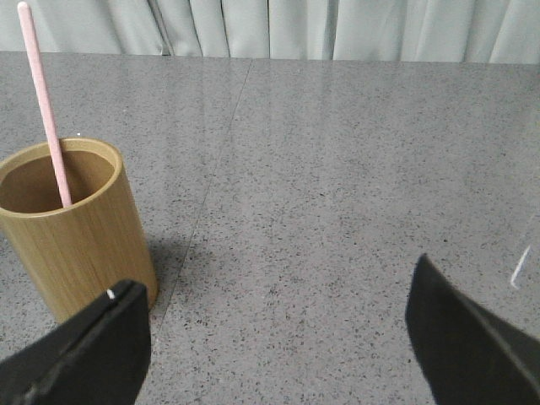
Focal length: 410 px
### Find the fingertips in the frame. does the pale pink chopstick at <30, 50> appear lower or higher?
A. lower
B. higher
B

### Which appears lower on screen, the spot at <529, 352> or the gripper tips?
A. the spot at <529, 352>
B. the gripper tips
A

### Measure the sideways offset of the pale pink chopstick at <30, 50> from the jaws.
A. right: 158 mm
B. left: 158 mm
B

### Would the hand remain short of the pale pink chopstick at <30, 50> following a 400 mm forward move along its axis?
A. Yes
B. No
B

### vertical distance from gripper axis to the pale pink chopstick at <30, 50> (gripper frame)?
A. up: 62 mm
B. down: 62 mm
A

